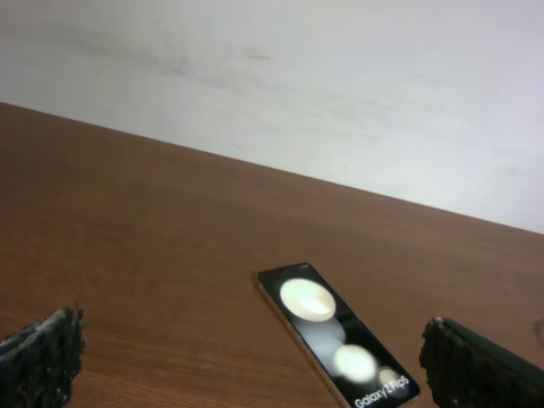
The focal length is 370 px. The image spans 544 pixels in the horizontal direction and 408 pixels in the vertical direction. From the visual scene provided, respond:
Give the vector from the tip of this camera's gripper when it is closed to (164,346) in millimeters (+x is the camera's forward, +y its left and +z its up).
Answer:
(190, 80, -78)

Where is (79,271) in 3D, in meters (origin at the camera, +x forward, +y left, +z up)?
(0.328, 0.175, -0.061)

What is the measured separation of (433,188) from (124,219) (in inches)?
19.71

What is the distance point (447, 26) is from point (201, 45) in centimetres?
35.1

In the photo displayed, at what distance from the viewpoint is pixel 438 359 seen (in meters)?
0.096

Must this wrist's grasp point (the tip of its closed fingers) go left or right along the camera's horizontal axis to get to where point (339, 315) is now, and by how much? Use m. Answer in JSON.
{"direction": "right", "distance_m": 0.069}

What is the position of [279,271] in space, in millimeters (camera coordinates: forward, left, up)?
(394, -8, -72)

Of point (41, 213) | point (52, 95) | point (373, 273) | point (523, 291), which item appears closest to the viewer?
point (41, 213)

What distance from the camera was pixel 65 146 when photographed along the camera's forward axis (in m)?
0.522

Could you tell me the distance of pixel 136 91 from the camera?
1.907ft

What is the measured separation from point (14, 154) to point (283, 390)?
17.62 inches

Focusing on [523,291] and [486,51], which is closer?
[523,291]

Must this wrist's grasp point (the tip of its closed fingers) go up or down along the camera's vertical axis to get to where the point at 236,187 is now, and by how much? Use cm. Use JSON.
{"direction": "up", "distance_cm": 5.8}

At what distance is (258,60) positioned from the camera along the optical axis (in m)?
0.550

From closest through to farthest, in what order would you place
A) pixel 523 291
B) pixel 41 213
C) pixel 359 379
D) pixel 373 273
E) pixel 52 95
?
pixel 359 379
pixel 41 213
pixel 373 273
pixel 523 291
pixel 52 95

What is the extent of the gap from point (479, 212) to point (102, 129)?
0.665 meters

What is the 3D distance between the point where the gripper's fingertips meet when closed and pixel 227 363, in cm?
21.3

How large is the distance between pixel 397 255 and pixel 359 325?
0.537 ft

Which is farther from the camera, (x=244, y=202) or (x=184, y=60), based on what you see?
(x=184, y=60)

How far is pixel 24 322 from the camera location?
269 millimetres

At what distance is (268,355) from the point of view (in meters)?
0.302

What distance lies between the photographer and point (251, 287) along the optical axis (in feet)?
1.203

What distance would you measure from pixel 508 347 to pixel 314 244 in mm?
229

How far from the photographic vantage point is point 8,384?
67 mm

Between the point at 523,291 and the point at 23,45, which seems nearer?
the point at 523,291

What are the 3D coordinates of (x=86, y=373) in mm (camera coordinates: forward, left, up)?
(249, 129, -118)

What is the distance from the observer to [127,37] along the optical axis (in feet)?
1.779
